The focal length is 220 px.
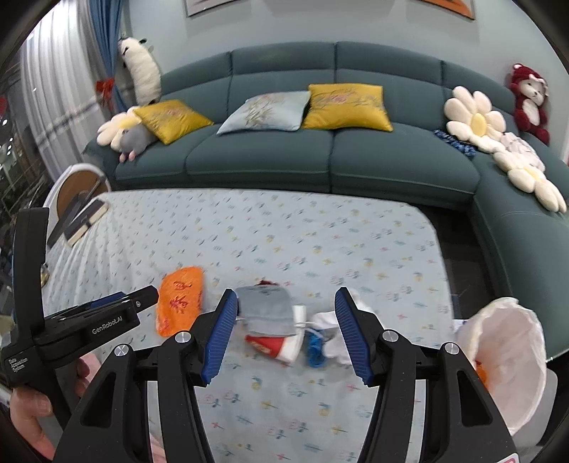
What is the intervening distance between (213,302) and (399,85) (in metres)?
1.44

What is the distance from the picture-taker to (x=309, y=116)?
961 millimetres

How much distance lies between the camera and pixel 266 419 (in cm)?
21.4

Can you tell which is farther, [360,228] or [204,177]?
[204,177]

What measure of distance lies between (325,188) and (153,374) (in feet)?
3.07

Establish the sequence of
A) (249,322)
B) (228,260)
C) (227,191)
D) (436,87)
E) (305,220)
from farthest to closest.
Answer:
(436,87) > (227,191) > (305,220) > (228,260) > (249,322)

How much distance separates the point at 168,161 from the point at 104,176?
0.61 meters

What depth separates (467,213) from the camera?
30.69 inches

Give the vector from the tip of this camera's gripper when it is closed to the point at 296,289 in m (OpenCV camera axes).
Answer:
(0.016, 0.045, 0.223)

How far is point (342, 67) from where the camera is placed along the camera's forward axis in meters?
1.03

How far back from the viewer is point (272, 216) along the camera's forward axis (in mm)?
487

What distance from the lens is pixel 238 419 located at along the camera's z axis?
8.42 inches

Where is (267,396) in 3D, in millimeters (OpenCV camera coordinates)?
(-24, 208, 238)

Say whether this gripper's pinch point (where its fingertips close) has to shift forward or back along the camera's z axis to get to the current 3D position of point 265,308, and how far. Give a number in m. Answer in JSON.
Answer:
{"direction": "forward", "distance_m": 0.135}

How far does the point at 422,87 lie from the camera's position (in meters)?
0.92

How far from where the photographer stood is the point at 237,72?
1.18m

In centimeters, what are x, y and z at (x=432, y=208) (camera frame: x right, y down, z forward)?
(85.9, -18.1, 107.7)

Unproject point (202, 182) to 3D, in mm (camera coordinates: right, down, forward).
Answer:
(-414, -281, 1017)

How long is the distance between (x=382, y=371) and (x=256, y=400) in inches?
9.68

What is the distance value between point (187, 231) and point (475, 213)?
1.06 metres

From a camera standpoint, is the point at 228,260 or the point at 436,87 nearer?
the point at 228,260

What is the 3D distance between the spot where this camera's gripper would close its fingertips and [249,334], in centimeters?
14.8

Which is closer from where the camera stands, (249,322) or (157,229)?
(249,322)

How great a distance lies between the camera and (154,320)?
324mm

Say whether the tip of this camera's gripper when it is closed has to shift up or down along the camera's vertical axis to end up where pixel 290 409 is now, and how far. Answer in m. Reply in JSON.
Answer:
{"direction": "down", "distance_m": 0.183}

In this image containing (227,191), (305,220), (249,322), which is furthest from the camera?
(227,191)

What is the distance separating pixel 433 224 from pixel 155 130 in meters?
1.68
